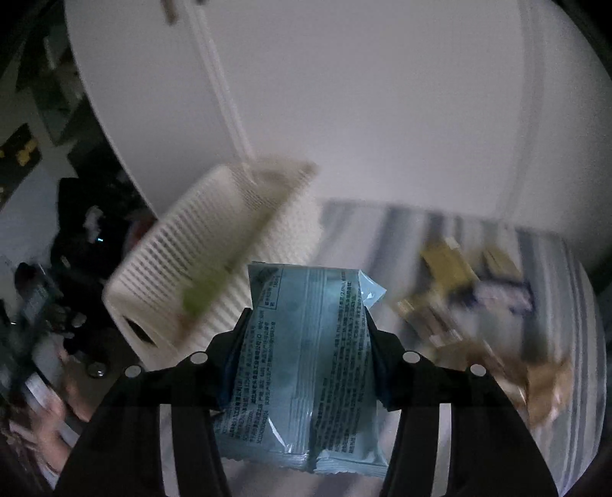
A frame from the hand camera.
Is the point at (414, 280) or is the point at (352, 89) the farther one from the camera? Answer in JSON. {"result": "point at (414, 280)"}
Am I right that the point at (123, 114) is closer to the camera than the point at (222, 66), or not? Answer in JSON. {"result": false}
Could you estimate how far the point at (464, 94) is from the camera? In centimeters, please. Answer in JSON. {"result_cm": 16.6}
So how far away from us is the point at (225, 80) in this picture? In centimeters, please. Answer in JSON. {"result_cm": 24.9}
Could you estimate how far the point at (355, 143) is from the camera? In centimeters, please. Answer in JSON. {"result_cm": 27.7}
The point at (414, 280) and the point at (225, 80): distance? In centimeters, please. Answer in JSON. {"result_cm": 36.8}
